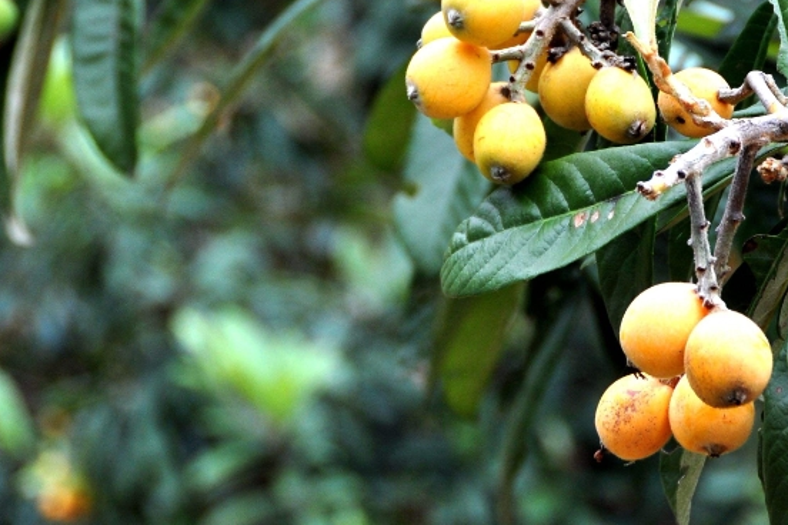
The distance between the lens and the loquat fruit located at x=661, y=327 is six hundred fifty-six millimetres.
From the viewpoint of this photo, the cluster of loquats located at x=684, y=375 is six hundred seventy-six millimetres away.
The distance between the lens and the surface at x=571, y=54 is seven hundred forty-one millimetres.
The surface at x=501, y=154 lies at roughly seven hundred nineteen millimetres from the camera.
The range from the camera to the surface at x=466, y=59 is seven hundred twenty-six millimetres.
